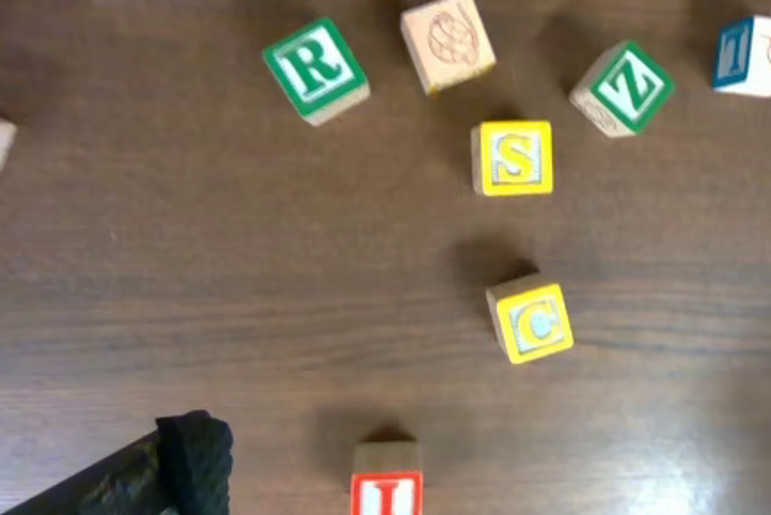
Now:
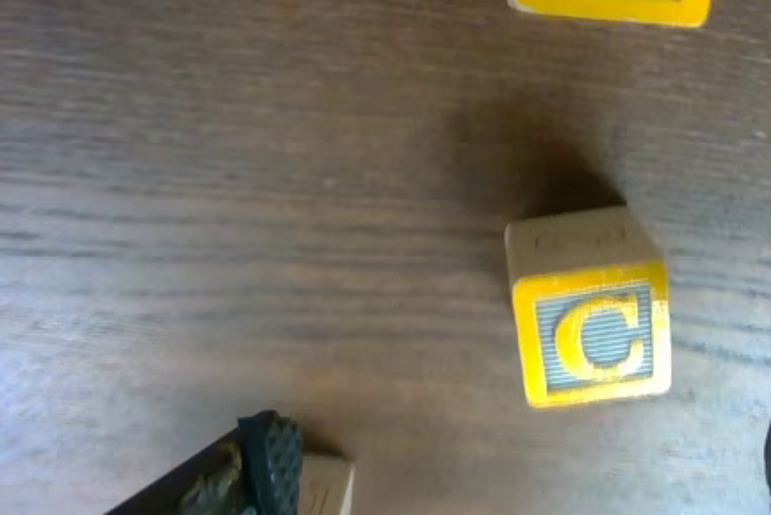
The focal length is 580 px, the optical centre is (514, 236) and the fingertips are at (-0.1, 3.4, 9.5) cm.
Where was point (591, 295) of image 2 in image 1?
[530, 304]
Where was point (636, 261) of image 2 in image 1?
[546, 286]
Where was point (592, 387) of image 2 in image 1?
[539, 349]
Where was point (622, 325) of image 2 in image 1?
[546, 316]
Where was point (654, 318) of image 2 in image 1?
[559, 311]
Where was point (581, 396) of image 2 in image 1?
[535, 354]
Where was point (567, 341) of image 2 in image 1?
[524, 328]
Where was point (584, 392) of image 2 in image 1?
[536, 352]
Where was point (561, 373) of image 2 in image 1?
[524, 344]
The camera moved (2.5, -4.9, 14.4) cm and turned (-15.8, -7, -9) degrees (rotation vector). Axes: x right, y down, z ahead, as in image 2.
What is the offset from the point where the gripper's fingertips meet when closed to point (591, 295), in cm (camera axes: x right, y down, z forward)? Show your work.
In image 1: (530, 304)
Lens distortion: small
With the camera's turn undone = (530, 304) rotated by (15.8, 7, 9) degrees = (604, 151)
Disparity in y = 151 - 295 = -144 px
Pixels from centre = 151 - 236 = -85 px
Depth = (focal length × move down - pixels from centre × move ahead) / disparity = (580 × (-4.9) - (-85) × 14.4) / (-144) = (-2842 - (-1224)) / (-144) = -1618 / (-144) = 11.2 cm
Right of the camera = (x - centre x) × depth / focal length = (591 - 514) × 11.2 / 580 = 1.5 cm
Down from the camera = (y - centre y) × depth / focal length = (295 - 236) × 11.2 / 580 = 1.1 cm
Offset = (right, down, depth) - fingertips = (1.5, 1.1, 11.2) - (-0.1, 3.4, 9.5) = (1.6, -2.3, 1.7) cm
Would the fingertips close on that exact spot? no
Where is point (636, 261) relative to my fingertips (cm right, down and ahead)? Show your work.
In image 1: (546, 286)
Lens distortion: small
With the camera's turn undone = (546, 286) rotated by (15.8, 7, 9) degrees = (623, 135)
Disparity in y = 135 - 261 = -126 px
Pixels from centre = 135 - 236 = -101 px
Depth = (focal length × move down - pixels from centre × move ahead) / disparity = (580 × (-4.9) - (-101) × 14.4) / (-126) = (-2842 - (-1454.4)) / (-126) = -1387.6 / (-126) = 11.0 cm
Right of the camera = (x - centre x) × depth / focal length = (636 - 514) × 11.0 / 580 = 2.3 cm
Down from the camera = (y - centre y) × depth / focal length = (261 - 236) × 11.0 / 580 = 0.5 cm
Offset = (right, down, depth) - fingertips = (2.3, 0.5, 11.0) - (-0.1, 3.4, 9.5) = (2.4, -2.9, 1.5) cm
Would the fingertips close on that exact spot? no
